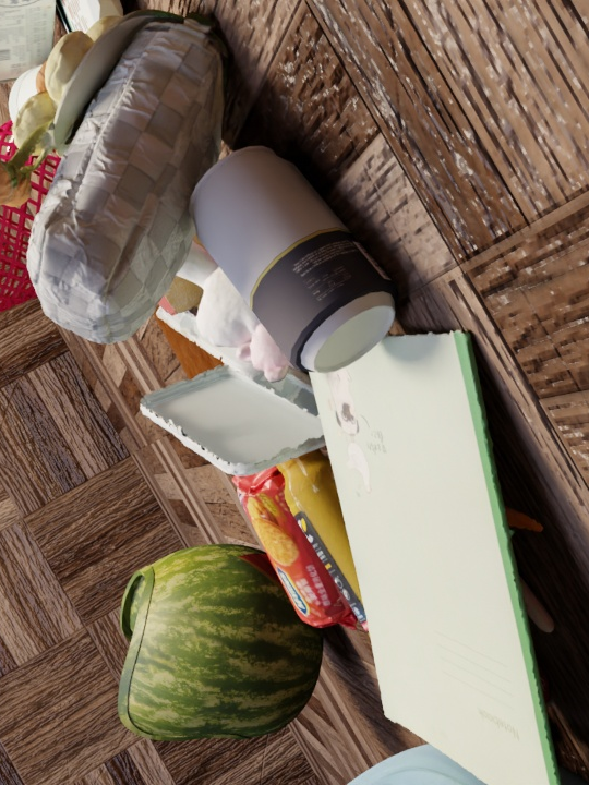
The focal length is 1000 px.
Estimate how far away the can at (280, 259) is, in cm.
51.9
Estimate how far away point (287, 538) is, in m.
0.816
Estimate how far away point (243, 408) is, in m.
0.678
